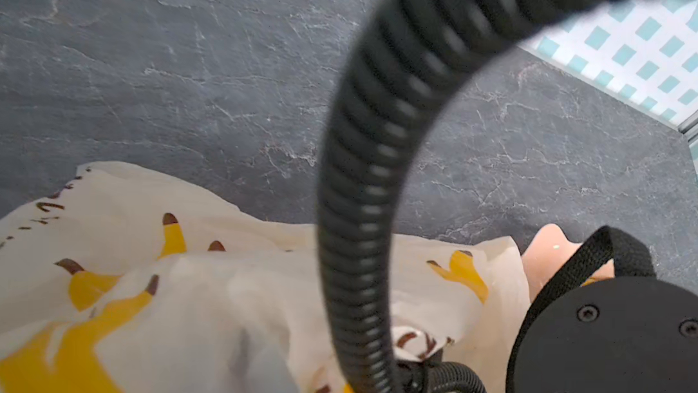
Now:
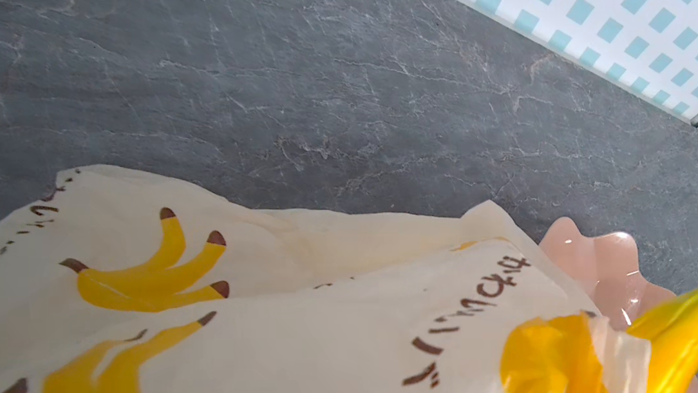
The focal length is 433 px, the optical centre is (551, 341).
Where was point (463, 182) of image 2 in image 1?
[451, 189]
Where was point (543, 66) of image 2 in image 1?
[530, 73]
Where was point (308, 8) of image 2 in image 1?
[294, 15]
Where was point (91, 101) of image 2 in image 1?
[74, 109]
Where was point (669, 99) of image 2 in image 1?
[656, 106]
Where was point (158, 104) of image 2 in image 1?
[143, 112]
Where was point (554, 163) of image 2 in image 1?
[541, 170]
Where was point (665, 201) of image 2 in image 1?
[652, 207]
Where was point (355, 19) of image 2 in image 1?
[342, 27]
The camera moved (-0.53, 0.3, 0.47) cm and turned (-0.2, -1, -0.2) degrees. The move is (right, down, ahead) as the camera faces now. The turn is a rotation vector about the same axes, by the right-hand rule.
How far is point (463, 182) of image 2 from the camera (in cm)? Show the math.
Same point in image 1: (451, 189)
Lens distortion: small, but non-square pixels can throw off triangulation
Depth ~ 44.7 cm
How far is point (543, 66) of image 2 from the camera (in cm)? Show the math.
Same point in image 1: (530, 73)
Lens distortion: small, but non-square pixels can throw off triangulation
Depth ~ 57.8 cm
